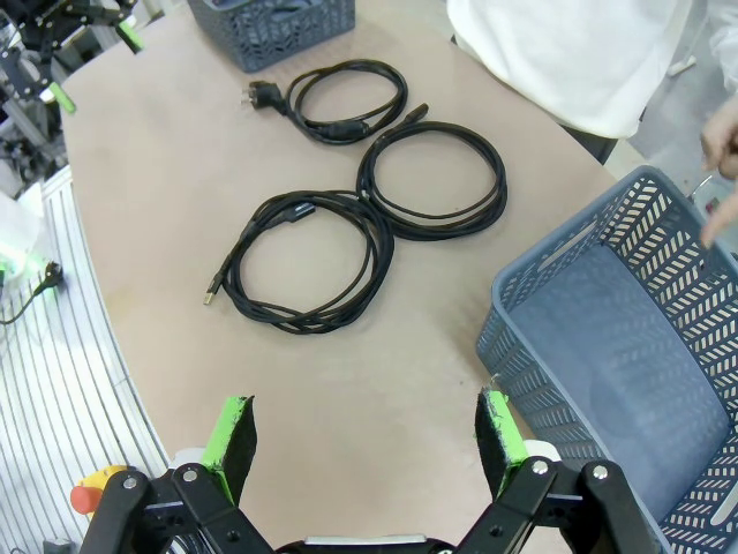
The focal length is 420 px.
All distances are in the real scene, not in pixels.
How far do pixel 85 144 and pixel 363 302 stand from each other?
1.732ft

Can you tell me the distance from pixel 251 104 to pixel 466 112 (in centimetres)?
29.1

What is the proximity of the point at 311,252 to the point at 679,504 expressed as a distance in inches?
18.60

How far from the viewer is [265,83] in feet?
1.660

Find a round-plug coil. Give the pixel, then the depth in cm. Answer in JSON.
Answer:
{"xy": [345, 124], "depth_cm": 46.0}

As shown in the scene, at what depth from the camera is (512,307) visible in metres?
0.377

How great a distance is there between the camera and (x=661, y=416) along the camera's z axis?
337mm

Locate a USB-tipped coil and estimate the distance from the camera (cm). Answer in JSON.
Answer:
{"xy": [294, 210], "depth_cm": 44.3}

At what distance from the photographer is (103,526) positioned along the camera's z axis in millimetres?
77

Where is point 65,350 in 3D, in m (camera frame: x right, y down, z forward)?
(-0.504, 0.107, 0.558)

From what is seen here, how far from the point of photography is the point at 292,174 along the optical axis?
18.64 inches

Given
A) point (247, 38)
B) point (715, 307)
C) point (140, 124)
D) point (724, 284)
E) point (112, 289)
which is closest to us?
point (724, 284)

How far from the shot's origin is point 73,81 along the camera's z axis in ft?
2.029

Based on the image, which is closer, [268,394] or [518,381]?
[518,381]

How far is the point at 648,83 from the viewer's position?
381 millimetres

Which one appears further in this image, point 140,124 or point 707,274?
point 140,124

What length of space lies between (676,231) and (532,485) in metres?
0.343

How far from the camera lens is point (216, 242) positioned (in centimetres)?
44.4

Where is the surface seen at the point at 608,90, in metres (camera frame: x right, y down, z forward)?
(0.293, -0.239, 0.414)
